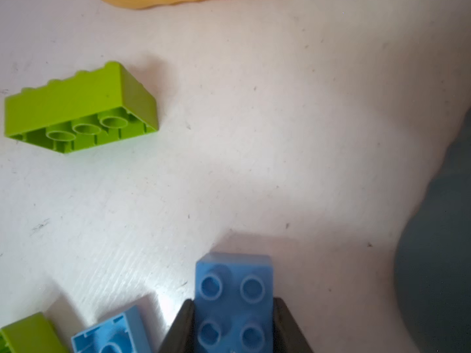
Which is horizontally closer to the right edge of the image, the blue lego at (x=233, y=277) or the studs-up green brick at (x=91, y=109)?
the blue lego

If the studs-up green brick at (x=91, y=109) is going to bump into the blue lego at (x=233, y=277) by moving sideways, it has to move which way in the picture, left or right?
right

